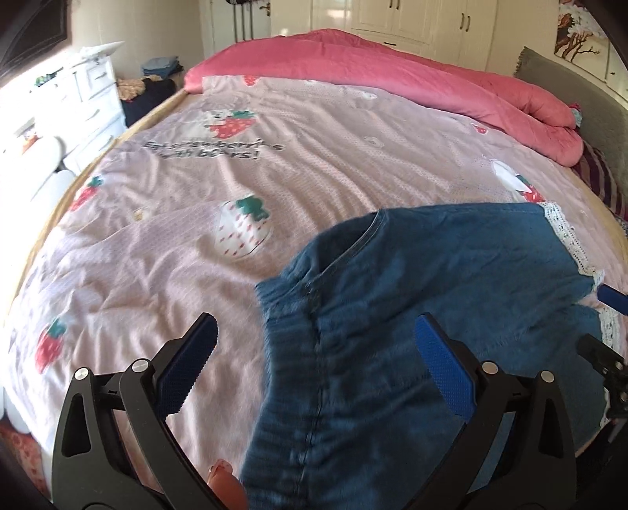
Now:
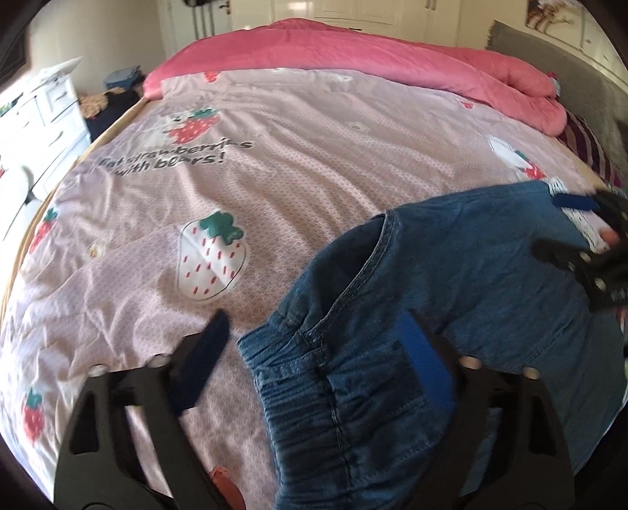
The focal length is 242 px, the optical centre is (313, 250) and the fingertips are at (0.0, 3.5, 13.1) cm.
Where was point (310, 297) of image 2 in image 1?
[312, 259]
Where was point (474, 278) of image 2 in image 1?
[449, 271]
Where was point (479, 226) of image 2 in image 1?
[463, 233]
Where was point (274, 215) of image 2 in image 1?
[295, 204]
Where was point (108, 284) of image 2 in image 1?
[153, 240]
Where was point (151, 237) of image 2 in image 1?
[195, 208]
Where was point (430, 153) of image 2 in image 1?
[433, 170]
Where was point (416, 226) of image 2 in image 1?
[401, 223]
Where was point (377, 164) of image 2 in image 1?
[383, 174]
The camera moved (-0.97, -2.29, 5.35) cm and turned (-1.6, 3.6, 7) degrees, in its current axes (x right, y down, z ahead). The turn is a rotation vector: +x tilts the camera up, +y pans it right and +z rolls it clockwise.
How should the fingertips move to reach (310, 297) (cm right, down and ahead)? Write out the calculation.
Same point in image 1: (312, 259)
Lens distortion: small
Corrected for the turn = (312, 259) rotated by (1.6, -3.6, -7) degrees = (298, 253)
Shift in y = 253 − 297 = -44 px
Pixels from centre = 253 − 250 = 3 px
Depth = (focal length × move down − pixels from centre × move ahead) ÷ shift = (242 × (-2.29) − 3 × 5.35) ÷ (-44) = (-554.18 − 16.05) ÷ (-44) = -570.23 ÷ (-44) = 13.0 cm
Right of the camera = (x − centre x) × depth ÷ focal length = (310 − 313) × 13.0 ÷ 242 = -0.2 cm
Down from the camera = (y − centre y) × depth ÷ focal length = (297 − 250) × 13.0 ÷ 242 = 2.5 cm
Offset = (right, down, depth) − fingertips = (-0.2, 2.5, 13.0) − (0.0, 3.5, 13.1) = (-0.2, -1.0, -0.1) cm
Between the fingers? yes
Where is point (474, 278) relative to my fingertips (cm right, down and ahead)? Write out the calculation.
Same point in image 1: (449, 271)
Lens distortion: too large to triangulate
Depth by eye ≈ 15.6 cm
Right of the camera ≈ 12.4 cm
Down from the camera ≈ 2.2 cm
Offset = (right, down, depth) − fingertips = (12.4, 2.2, 15.6) − (0.0, 3.5, 13.1) = (12.4, -1.3, 2.5) cm
Between the fingers? no
